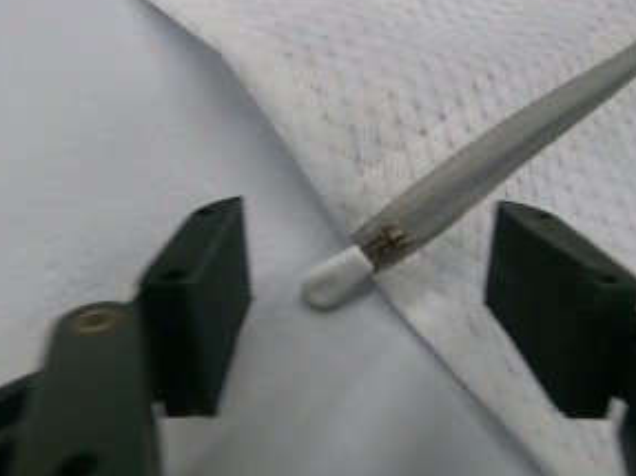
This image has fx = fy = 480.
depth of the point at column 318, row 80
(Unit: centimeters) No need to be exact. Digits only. 14
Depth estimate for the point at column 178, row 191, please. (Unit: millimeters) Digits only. 133
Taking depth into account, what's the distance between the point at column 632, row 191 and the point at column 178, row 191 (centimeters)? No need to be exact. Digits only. 13
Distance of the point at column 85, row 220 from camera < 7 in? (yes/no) Yes
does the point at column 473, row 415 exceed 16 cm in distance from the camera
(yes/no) No
